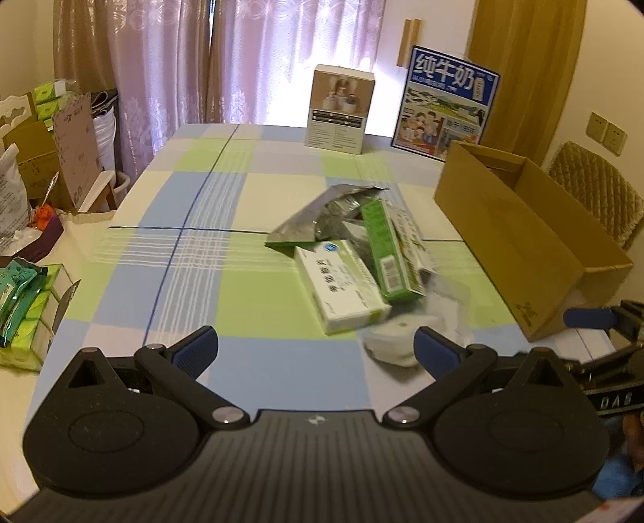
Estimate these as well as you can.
### Tell me how far into the scene the blue milk carton box at x=447, y=105 sits, measured from the camera. (in m) Use a full sentence.
The camera is separated from the blue milk carton box at x=447, y=105 by 0.593 meters.

### Report the point-to-point distance between the blue milk carton box at x=447, y=105 and the white plug adapter at x=392, y=342. (in m) Use a full sentence.
The blue milk carton box at x=447, y=105 and the white plug adapter at x=392, y=342 sit about 0.607 meters from each other.

### Check whether the distance from the camera to the white plug adapter at x=392, y=342 is below 0.3 meters.
Yes

### Of the open brown carton at x=523, y=241 and the beige product box at x=340, y=108, which sits deeper in the scene? Use a full sentence.
Of the open brown carton at x=523, y=241 and the beige product box at x=340, y=108, the more distant from the viewpoint is the beige product box.

